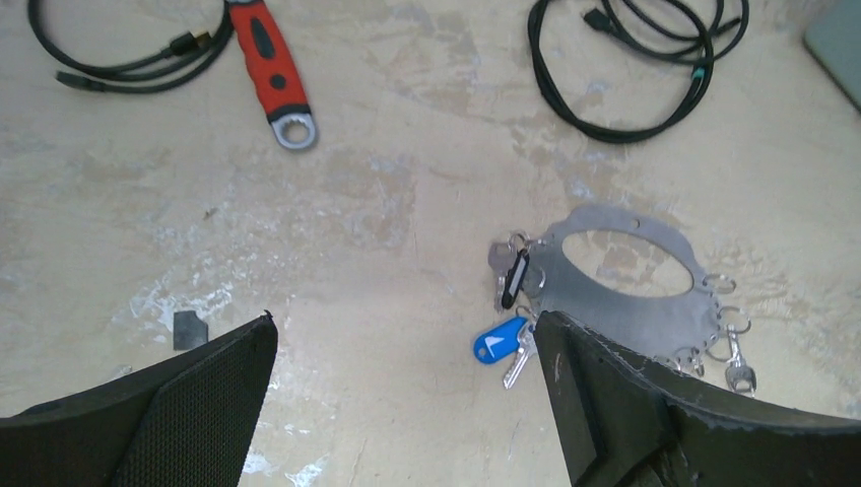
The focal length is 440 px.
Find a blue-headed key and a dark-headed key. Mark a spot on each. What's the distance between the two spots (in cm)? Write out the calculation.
Blue-headed key: at (501, 342), depth ~ 32.4 cm
Dark-headed key: at (514, 279), depth ~ 33.1 cm
Gap across the image ~ 4.7 cm
Depth gap = 33.1 - 32.4 = 0.7 cm
Total distance = sqrt(gap across the image**2 + depth gap**2) = sqrt(4.7**2 + 0.7**2) = 4.8 cm
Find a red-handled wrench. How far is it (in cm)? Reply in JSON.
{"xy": [272, 63], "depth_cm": 34.1}
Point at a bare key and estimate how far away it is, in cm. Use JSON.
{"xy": [739, 377], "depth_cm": 34.2}
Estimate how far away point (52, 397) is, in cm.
28.5
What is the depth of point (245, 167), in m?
0.336
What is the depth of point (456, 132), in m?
0.364
